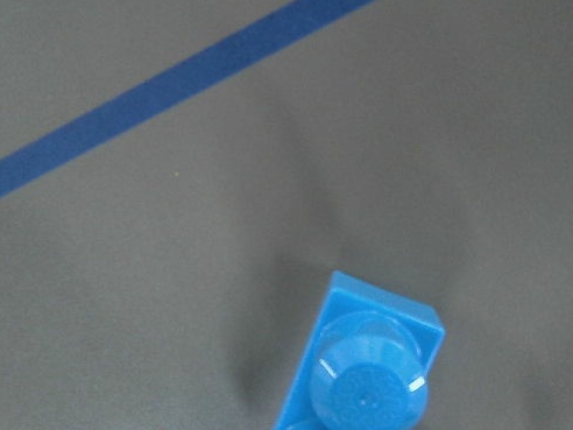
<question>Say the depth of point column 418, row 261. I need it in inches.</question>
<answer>Roughly 6.1 inches.</answer>
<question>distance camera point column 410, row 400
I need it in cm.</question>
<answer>It's 12.4 centimetres away.</answer>
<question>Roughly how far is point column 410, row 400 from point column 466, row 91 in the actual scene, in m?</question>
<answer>Close to 0.082 metres.</answer>
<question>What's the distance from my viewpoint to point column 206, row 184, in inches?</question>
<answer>6.2 inches from the camera.</answer>
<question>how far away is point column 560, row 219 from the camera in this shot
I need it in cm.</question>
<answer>The camera is 14.8 centimetres from point column 560, row 219.</answer>
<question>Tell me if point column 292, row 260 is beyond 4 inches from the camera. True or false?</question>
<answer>true</answer>
